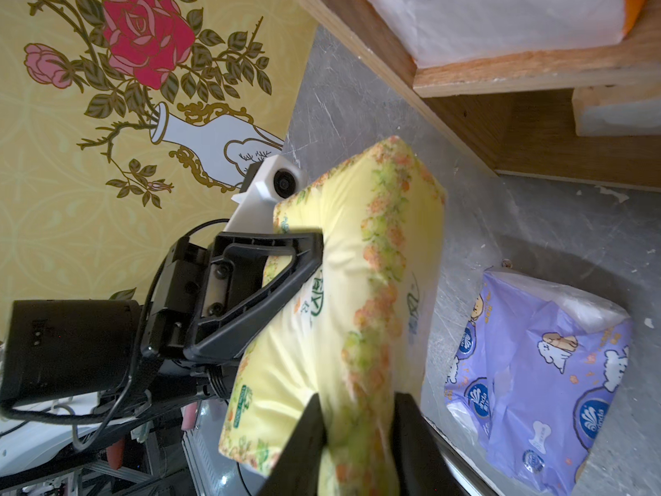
(1) At what distance from the camera does the surface at <52, 65> appear (cm)?
Solution: Estimated at 42.1 centimeters.
(2) Compute the norm of the vector from the surface at <517, 390> to the surface at <557, 123>. Measure in cm.
Solution: The distance is about 21.0 centimeters.
(3) Looking from the camera, how much further away is the surface at <159, 90> than the surface at <517, 390> (cm)?
Solution: 29.1 centimeters farther.
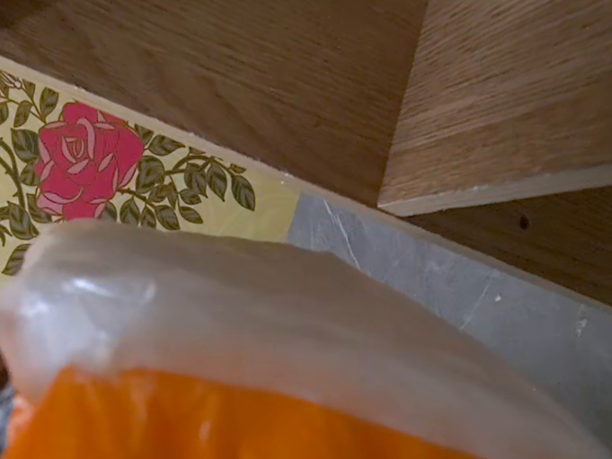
(4) At what distance from the camera does the surface at <454, 45> appear (cm)?
Solution: Estimated at 23.2 centimeters.
(5) Compute the norm of the vector from the surface at <522, 172> to the surface at <70, 126>. Measure in cm.
Solution: The distance is about 56.6 centimeters.
(6) Looking from the camera, how much further away is the surface at <593, 216> than the surface at <456, 89> (cm)?
Solution: 7.0 centimeters farther.
